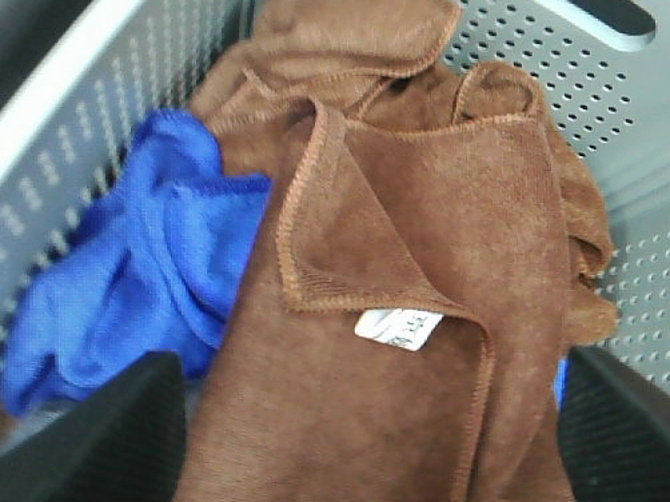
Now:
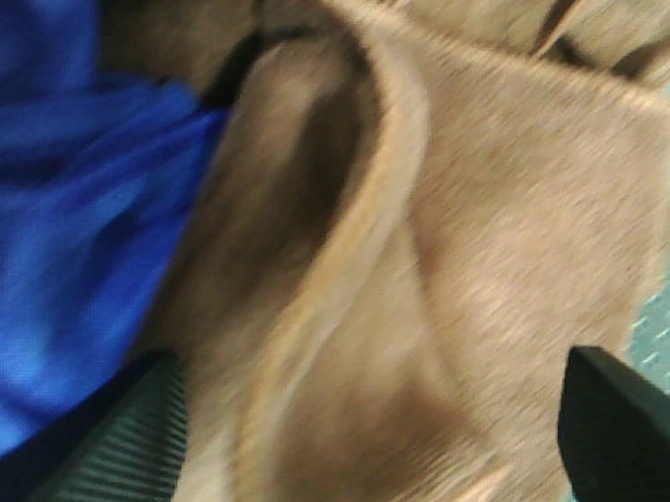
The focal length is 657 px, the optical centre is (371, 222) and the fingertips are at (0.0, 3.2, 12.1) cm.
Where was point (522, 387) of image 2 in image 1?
[507, 307]
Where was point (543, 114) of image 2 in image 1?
[462, 149]
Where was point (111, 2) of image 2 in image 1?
[223, 150]
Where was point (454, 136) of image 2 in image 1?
[417, 178]
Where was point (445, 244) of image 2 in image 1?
[432, 235]
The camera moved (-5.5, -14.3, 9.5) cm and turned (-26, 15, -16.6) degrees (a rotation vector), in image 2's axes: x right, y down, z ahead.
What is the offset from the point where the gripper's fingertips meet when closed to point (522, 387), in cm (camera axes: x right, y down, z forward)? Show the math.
In image 1: (507, 307)
Lens distortion: small
Corrected for the turn = (507, 307) rotated by (26, -15, 16.6) degrees = (348, 16)
Disparity in y = 16 - 387 = -371 px
Pixels from centre = 16 - 222 = -206 px
Depth = (focal length * move down - pixels from centre * move ahead) / disparity = (657 * (-14.3) - (-206) * 9.5) / (-371) = (-9395.1 - (-1957)) / (-371) = -7438.1 / (-371) = 20.0 cm
Right of the camera = (x - centre x) * depth / focal length = (522 - 371) * 20.0 / 657 = 4.6 cm
Down from the camera = (y - centre y) * depth / focal length = (387 - 222) * 20.0 / 657 = 5.0 cm
From the fingertips = (right, down, depth) - fingertips = (4.6, 5.0, 20.0) - (0.0, 3.2, 12.1) = (4.6, 1.8, 7.9) cm
Between the fingers? no
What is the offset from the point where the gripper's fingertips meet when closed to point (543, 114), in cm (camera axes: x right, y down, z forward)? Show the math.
In image 1: (462, 149)
Lens distortion: small
Corrected for the turn = (462, 149) rotated by (26, -15, 16.6) degrees = (358, -180)
Disparity in y = -180 - 114 = -294 px
Pixels from centre = -180 - 222 = -402 px
Depth = (focal length * move down - pixels from centre * move ahead) / disparity = (657 * (-14.3) - (-402) * 9.5) / (-294) = (-9395.1 - (-3819)) / (-294) = -5576.1 / (-294) = 19.0 cm
Right of the camera = (x - centre x) * depth / focal length = (543 - 371) * 19.0 / 657 = 5.0 cm
Down from the camera = (y - centre y) * depth / focal length = (114 - 222) * 19.0 / 657 = -3.1 cm
From the fingertips = (right, down, depth) - fingertips = (5.0, -3.1, 19.0) - (0.0, 3.2, 12.1) = (5.0, -6.3, 6.9) cm
Between the fingers? no
